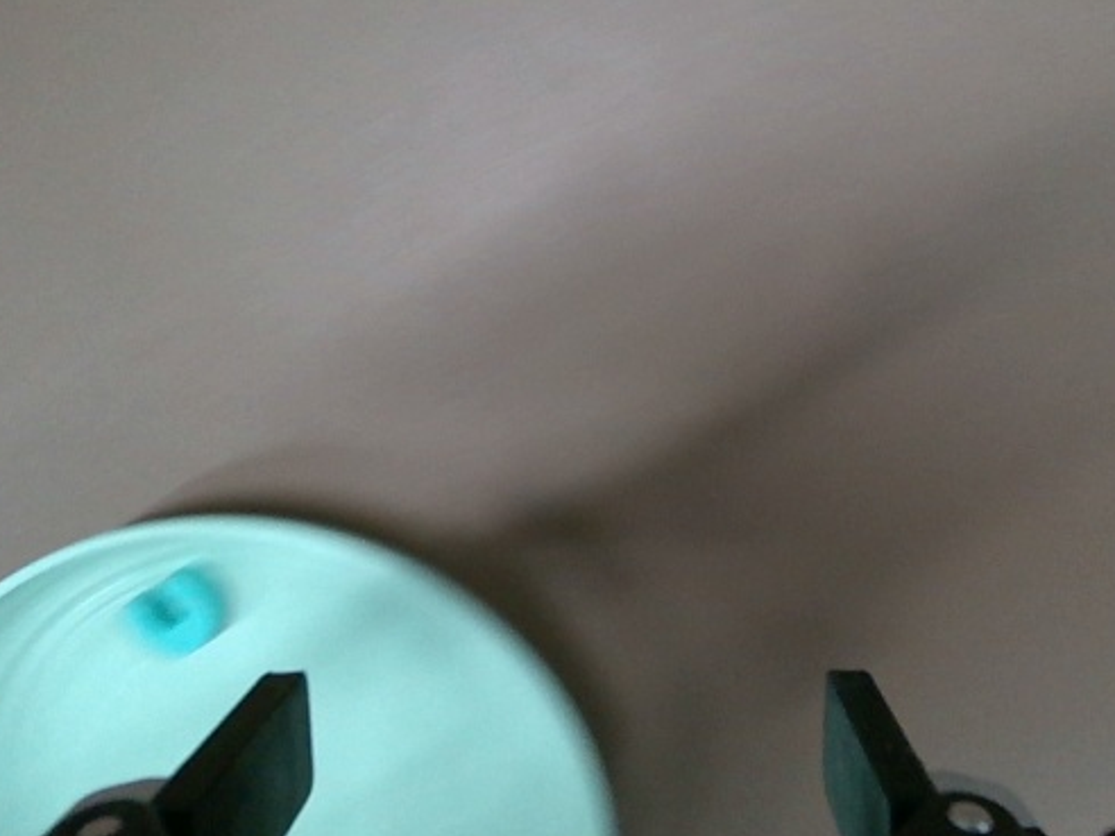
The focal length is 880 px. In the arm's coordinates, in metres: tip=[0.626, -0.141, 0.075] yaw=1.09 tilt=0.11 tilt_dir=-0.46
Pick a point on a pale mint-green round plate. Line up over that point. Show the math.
Pale mint-green round plate: pixel (461, 773)
Where the gripper would land: (587, 524)
Error right in the picture ≈ -0.037 m
Error up in the picture ≈ -0.071 m
Picture right, in the arm's axes = (cos(yaw), sin(yaw)) = (cos(1.09), sin(1.09)) = (0.462, 0.887)
Picture up, in the arm's axes = (-sin(yaw), cos(yaw)) = (-0.887, 0.462)
Move = error right · picture right + error up · picture up = -0.037 · (0.462, 0.887) + (-0.071) · (-0.887, 0.462) = (0.046, -0.066) m
Target = tip + move = (0.626, -0.141) + (0.046, -0.066) = (0.672, -0.207) m
Length of the move = √(0.046² + (-0.066)²) = 0.080 m
Lined up to begin with (within 0.02 m)? 0.080 ≥ 0.02, so no
